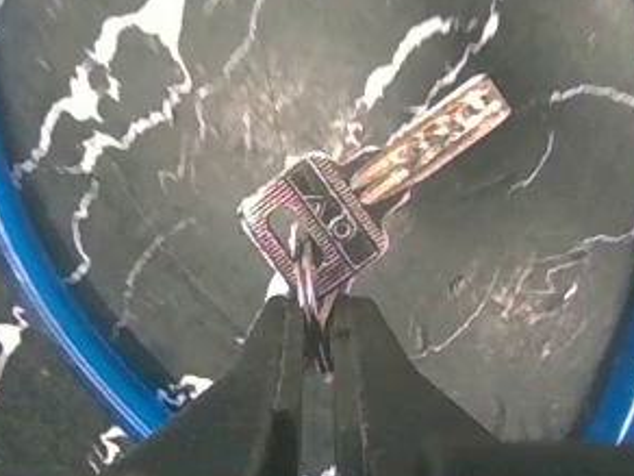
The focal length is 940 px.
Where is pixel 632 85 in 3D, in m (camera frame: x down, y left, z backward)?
(-0.033, -0.068, -0.199)

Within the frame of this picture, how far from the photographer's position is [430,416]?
9.3cm

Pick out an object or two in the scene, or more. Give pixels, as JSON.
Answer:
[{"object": "lock", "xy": [322, 222]}]

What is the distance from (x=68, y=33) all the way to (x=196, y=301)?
0.072 m

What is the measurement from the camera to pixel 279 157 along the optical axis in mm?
220

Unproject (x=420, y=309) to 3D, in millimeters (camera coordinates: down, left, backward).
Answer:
(17, -25, -226)

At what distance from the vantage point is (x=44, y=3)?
21.9cm

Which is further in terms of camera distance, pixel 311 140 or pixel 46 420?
pixel 46 420

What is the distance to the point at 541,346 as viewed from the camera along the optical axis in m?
0.223

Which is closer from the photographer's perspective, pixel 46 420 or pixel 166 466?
pixel 166 466

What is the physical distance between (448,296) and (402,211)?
0.023 metres

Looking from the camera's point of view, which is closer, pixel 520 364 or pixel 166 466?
pixel 166 466

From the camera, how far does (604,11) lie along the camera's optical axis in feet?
0.640

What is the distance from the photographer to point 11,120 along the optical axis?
231 mm

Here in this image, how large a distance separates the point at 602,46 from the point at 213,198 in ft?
0.314

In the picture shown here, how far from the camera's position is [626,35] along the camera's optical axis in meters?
0.196

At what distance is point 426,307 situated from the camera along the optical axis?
22.6cm

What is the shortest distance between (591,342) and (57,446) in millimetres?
145
